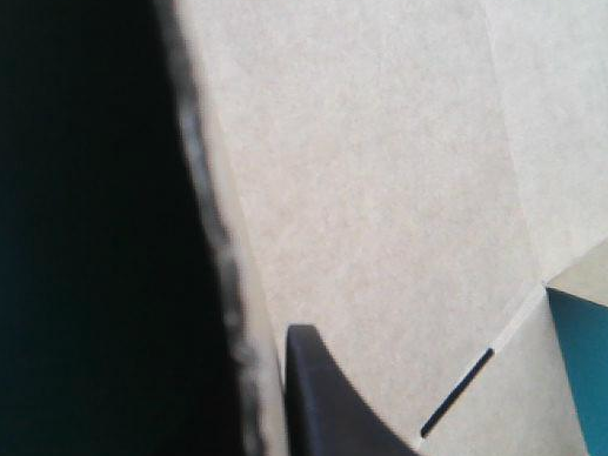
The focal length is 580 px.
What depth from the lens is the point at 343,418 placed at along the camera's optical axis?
0.08 meters

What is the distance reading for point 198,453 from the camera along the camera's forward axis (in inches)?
2.88

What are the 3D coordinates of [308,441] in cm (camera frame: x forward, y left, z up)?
(7.7, -0.1, -2.8)

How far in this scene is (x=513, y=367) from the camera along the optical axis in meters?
0.29

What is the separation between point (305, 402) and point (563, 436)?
0.28 meters

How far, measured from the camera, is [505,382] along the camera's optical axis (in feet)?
0.93

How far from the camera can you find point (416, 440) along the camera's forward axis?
24.6 cm

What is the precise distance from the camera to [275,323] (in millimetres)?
200

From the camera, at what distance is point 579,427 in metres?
0.33

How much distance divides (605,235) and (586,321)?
2.59 inches

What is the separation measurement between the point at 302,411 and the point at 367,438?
0.01 metres

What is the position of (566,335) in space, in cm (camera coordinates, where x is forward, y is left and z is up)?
(30.8, -13.3, -5.5)

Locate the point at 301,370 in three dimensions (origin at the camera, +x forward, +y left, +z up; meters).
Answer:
(0.096, 0.000, -0.023)

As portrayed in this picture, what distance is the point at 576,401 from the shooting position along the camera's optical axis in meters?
0.32

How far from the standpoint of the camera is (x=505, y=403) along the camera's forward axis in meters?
0.28
